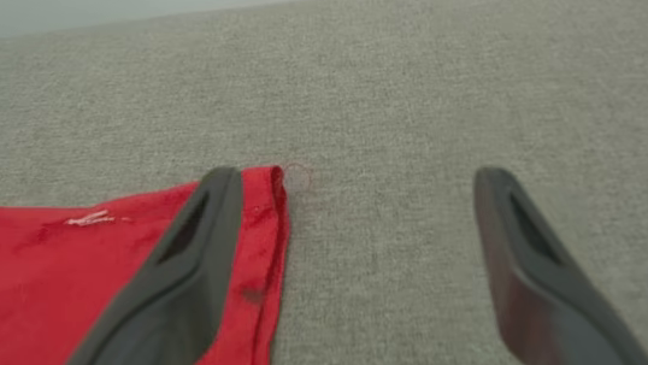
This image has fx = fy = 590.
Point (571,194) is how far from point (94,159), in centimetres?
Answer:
That's roughly 21.6 centimetres.
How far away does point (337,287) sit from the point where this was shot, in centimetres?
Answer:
It's about 21.2 centimetres away.
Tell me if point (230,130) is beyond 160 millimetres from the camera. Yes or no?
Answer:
yes
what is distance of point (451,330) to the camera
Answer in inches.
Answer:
It's 7.6 inches away.
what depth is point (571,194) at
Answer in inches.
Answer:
About 8.9 inches from the camera.
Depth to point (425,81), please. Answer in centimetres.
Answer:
It's 29.2 centimetres away.
